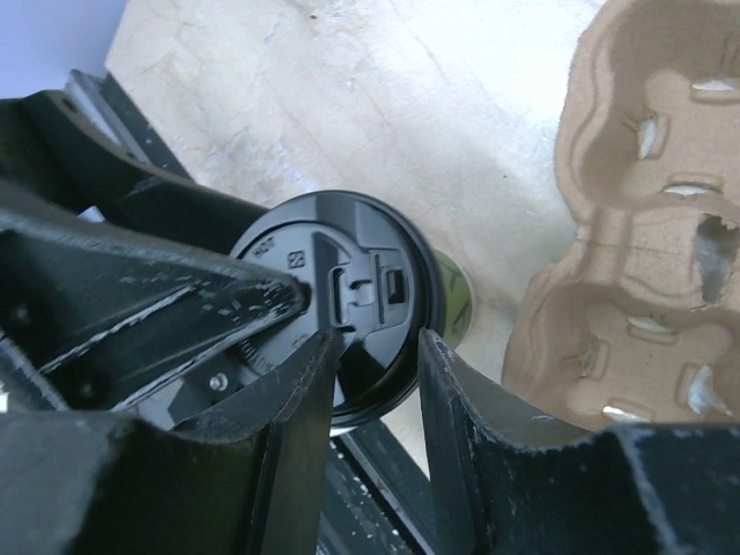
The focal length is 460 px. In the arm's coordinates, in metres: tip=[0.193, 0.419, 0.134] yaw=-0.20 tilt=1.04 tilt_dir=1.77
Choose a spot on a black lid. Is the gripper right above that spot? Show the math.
Black lid: pixel (368, 268)
Where the gripper would land: (374, 339)
Error right in the image ≈ -0.003 m
Error up in the image ≈ 0.023 m
Image right, in the arm's axes = (cos(yaw), sin(yaw)) = (cos(-0.20), sin(-0.20)) = (0.980, -0.199)
Image up, in the arm's axes = (-sin(yaw), cos(yaw)) = (0.199, 0.980)
Move = error right × image right + error up × image up = -0.003 × (0.980, -0.199) + 0.023 × (0.199, 0.980) = (0.002, 0.023) m
Goal = tip + move = (0.193, 0.419) + (0.002, 0.023) = (0.195, 0.442) m
Length of the move = √(0.002² + 0.023²) = 0.023 m
Lined up (within 0.02 m)? 0.023 ≥ 0.02, so no
